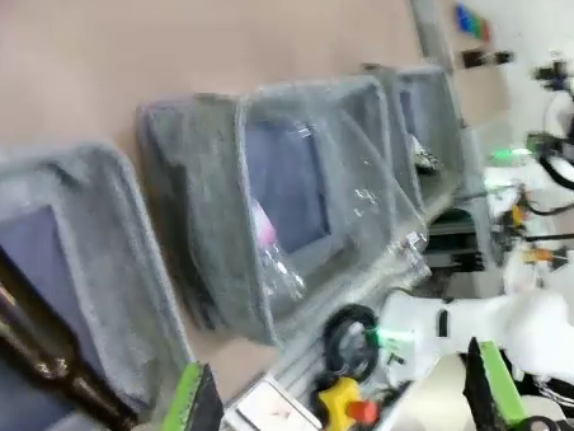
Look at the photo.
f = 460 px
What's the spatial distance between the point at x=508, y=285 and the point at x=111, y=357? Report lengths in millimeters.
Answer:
Straight line: 2041 millimeters.
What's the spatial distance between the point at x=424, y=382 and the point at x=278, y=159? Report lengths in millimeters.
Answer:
Straight line: 720 millimeters.
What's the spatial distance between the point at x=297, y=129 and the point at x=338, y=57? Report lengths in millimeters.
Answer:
Straight line: 178 millimeters.
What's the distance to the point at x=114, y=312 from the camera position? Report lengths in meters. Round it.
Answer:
I'd estimate 0.35 meters.
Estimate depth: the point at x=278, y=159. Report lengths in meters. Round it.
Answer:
0.54 meters.
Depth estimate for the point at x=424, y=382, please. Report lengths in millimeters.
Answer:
Looks like 994 millimeters.
